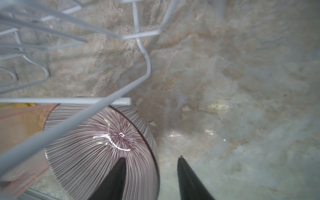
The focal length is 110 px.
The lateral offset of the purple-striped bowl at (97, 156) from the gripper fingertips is 2.5 inches left.
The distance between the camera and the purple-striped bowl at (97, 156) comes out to 5.3 inches.
